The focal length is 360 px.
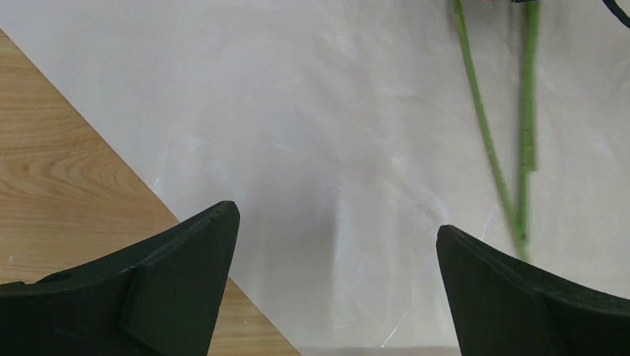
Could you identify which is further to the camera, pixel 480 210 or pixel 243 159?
pixel 480 210

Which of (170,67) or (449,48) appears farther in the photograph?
(449,48)

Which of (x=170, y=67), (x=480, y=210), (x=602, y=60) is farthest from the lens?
(x=602, y=60)

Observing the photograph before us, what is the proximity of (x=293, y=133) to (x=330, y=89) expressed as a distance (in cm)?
4.0

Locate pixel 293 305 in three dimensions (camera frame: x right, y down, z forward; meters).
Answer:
(-0.013, 0.078, 0.221)

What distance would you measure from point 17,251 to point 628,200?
16.37 inches

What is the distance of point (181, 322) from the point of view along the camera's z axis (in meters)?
0.103

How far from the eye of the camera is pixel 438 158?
0.813 feet

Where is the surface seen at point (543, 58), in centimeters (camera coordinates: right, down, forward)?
(17.8, -9.3, 27.2)

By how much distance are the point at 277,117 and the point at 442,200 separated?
124 millimetres

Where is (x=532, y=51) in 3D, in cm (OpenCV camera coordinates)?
(16.8, -9.8, 27.1)

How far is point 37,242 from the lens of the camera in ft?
0.664

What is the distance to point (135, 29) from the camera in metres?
0.225

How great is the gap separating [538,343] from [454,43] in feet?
0.779

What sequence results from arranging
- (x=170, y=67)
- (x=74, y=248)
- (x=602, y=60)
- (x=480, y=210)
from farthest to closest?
(x=602, y=60) → (x=480, y=210) → (x=170, y=67) → (x=74, y=248)

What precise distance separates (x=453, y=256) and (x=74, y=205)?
7.95 inches

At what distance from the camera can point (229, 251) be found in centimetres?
14.6

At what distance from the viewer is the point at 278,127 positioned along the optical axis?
232mm

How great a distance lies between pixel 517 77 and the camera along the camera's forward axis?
26.6 centimetres

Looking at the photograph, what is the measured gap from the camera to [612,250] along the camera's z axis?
263 mm

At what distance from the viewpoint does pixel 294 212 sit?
0.227 metres

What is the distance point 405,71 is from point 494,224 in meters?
0.126
